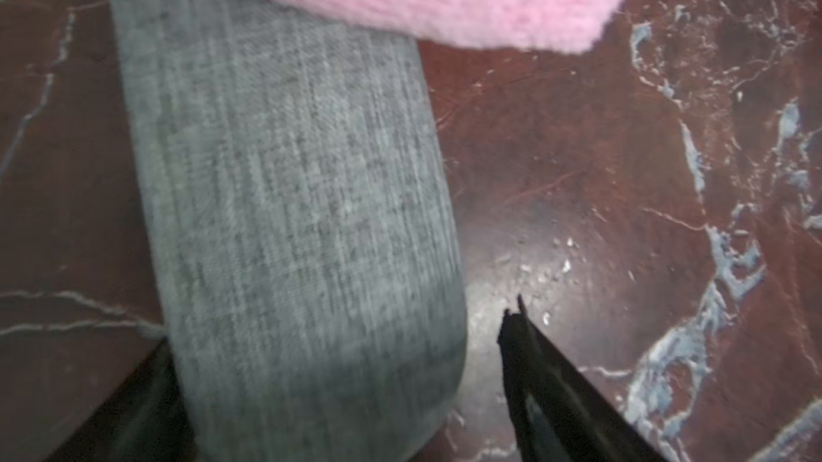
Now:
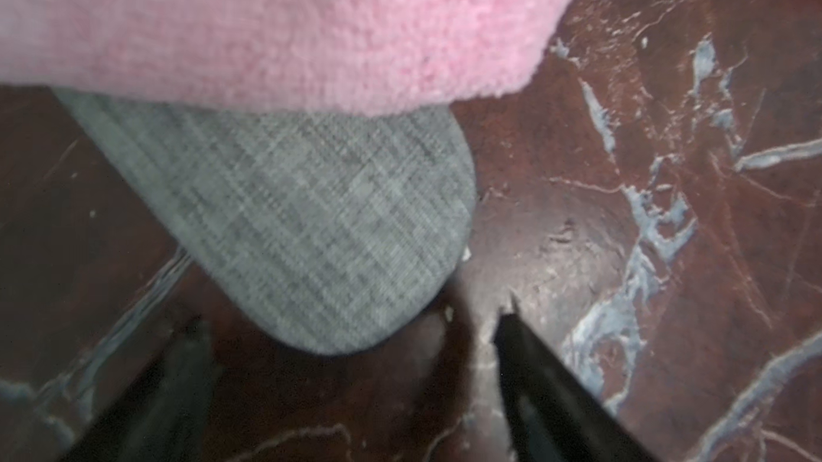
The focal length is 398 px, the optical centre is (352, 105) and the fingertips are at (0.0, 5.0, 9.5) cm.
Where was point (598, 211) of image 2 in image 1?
[683, 245]
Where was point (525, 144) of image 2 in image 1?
[627, 173]
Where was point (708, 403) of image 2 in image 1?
[757, 431]
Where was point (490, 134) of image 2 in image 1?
[597, 159]
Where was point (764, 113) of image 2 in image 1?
out of view
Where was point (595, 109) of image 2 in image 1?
[691, 150]
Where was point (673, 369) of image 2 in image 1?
[731, 397]
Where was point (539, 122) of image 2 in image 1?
[641, 155]
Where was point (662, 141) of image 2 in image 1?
[745, 190]
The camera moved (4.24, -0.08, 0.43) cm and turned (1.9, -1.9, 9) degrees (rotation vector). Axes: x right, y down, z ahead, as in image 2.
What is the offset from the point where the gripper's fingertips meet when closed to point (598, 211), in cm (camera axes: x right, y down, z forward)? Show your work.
In image 1: (683, 245)
Lens distortion: small
Without the rotation = (683, 245) rotated by (-1.9, 1.9, -9) degrees = (729, 207)
Shift in x = 729 - 598 = 131 px
Pixels from centre = 729 - 352 = 377 px
Depth = (focal length × move right - pixels from centre × move ahead) / shift = (398 × 4.24 - 377 × 0.43) / 131 = (1687.52 - 162.11) / 131 = 1525.41 / 131 = 11.6 cm
Right of the camera ≈ 7.1 cm
Down from the camera ≈ 2.9 cm
From the fingertips = (right, down, depth) - fingertips = (7.1, 2.9, 11.6) - (0.0, 5.0, 9.5) = (7.1, -2.1, 2.1) cm
Between the fingers? no
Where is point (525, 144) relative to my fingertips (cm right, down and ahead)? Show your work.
In image 1: (627, 173)
Lens distortion: small
Without the rotation = (627, 173) rotated by (-1.9, 1.9, -9) degrees = (657, 142)
Shift in x = 657 - 525 = 132 px
Pixels from centre = 657 - 352 = 305 px
Depth = (focal length × move right - pixels from centre × move ahead) / shift = (398 × 4.24 - 305 × 0.43) / 132 = (1687.52 - 131.15) / 132 = 1556.37 / 132 = 11.8 cm
Right of the camera = (x - centre x) × depth / focal length = (525 - 352) × 11.8 / 398 = 5.1 cm
Down from the camera = (y - centre y) × depth / focal length = (144 - 105) × 11.8 / 398 = 1.2 cm
From the fingertips = (right, down, depth) - fingertips = (5.1, 1.2, 11.8) - (0.0, 5.0, 9.5) = (5.1, -3.8, 2.3) cm
Between the fingers? no
